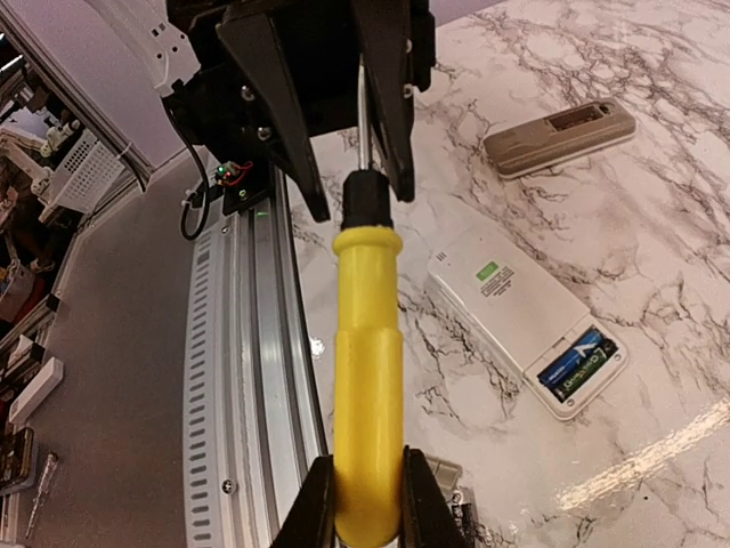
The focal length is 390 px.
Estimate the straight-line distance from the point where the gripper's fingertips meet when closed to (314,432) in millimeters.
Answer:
164

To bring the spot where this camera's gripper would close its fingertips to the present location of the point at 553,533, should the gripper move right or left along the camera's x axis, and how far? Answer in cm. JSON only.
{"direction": "right", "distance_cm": 9.8}

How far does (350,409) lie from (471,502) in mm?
145

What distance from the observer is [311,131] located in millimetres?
174

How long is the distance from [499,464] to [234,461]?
18.3 centimetres

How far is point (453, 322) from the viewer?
0.813ft

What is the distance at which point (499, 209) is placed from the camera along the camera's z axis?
0.927ft

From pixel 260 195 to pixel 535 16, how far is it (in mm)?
456

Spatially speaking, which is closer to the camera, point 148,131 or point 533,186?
point 533,186

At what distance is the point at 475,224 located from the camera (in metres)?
0.284

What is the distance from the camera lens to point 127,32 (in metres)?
0.303

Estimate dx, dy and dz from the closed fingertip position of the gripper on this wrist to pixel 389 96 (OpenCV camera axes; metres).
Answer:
(0.008, -0.103, 0.015)

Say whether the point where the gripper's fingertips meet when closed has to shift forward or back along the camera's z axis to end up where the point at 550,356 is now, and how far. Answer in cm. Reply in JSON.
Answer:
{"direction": "forward", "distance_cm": 9.9}

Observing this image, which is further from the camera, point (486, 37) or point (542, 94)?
point (486, 37)

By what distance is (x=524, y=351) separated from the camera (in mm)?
200

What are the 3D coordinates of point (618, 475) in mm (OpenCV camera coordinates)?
(135, 104, 152)

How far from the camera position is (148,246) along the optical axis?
506 millimetres

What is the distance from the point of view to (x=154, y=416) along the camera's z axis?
0.315 metres

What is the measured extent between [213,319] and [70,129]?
0.986 metres

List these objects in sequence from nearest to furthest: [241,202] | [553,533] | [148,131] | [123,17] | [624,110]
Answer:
[553,533], [624,110], [123,17], [241,202], [148,131]

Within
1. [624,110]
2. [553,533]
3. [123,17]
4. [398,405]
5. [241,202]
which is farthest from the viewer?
[241,202]

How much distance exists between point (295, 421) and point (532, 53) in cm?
45.9

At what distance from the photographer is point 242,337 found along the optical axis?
0.323m

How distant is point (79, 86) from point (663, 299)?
32.26 inches

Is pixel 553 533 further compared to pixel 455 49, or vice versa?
pixel 455 49

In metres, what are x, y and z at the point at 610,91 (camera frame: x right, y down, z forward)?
(0.247, -0.174, 0.300)

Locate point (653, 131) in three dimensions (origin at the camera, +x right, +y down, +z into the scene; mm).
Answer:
(252, -118, 254)
